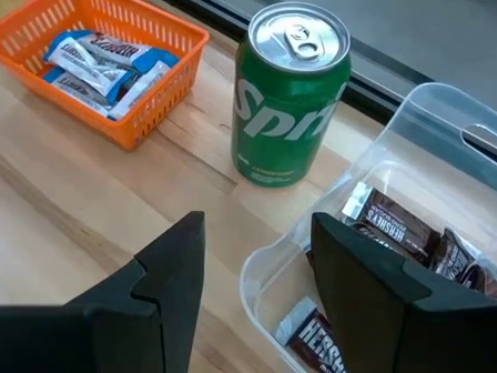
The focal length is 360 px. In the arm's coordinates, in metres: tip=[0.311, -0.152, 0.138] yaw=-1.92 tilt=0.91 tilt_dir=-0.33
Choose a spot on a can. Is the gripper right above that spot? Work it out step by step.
Can: pixel (291, 96)
Going straight down, the gripper lands at: (252, 318)
Error right in the image ≈ 0.018 m
Error up in the image ≈ 0.091 m
Image right, in the arm's axes = (cos(yaw), sin(yaw)) = (cos(-1.92), sin(-1.92)) = (-0.342, -0.940)
Image up, in the arm's axes = (-sin(yaw), cos(yaw)) = (0.940, -0.342)
Move = error right * image right + error up * image up = 0.018 * (-0.342, -0.940) + 0.091 * (0.940, -0.342) = (0.079, -0.048) m
Goal = tip + move = (0.311, -0.152) + (0.079, -0.048) = (0.390, -0.200) m
Distance to move = sqrt(0.079^2 + (-0.048)^2) = 0.092 m
Lined up (within 0.02 m)? 0.092 >= 0.02, so no
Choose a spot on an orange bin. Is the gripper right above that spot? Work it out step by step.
Orange bin: pixel (91, 57)
Going straight down, the gripper lands at: (252, 318)
Error right in the image ≈ -0.137 m
Error up in the image ≈ 0.207 m
Image right, in the arm's axes = (cos(yaw), sin(yaw)) = (cos(-1.92), sin(-1.92)) = (-0.342, -0.940)
Image up, in the arm's axes = (-sin(yaw), cos(yaw)) = (0.940, -0.342)
Move = error right * image right + error up * image up = -0.137 * (-0.342, -0.940) + 0.207 * (0.940, -0.342) = (0.241, 0.058) m
Goal = tip + move = (0.311, -0.152) + (0.241, 0.058) = (0.552, -0.094) m
Distance to move = sqrt(0.241^2 + 0.058^2) = 0.248 m
Lined up (within 0.02 m)? 0.248 >= 0.02, so no
